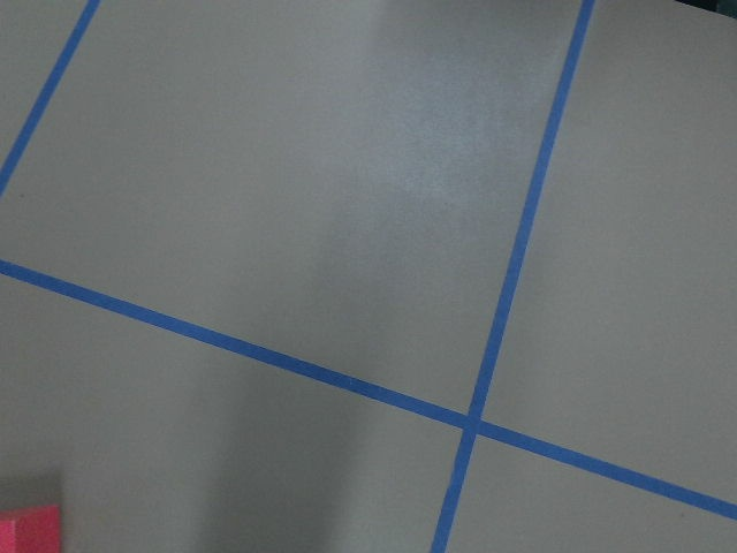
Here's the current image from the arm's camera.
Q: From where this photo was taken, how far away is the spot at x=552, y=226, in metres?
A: 0.420
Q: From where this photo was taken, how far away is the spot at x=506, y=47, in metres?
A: 0.454
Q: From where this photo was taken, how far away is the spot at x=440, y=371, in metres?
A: 0.394
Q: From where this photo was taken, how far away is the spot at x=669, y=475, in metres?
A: 0.382
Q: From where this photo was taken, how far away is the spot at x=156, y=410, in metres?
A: 0.383
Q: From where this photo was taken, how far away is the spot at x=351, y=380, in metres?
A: 0.390
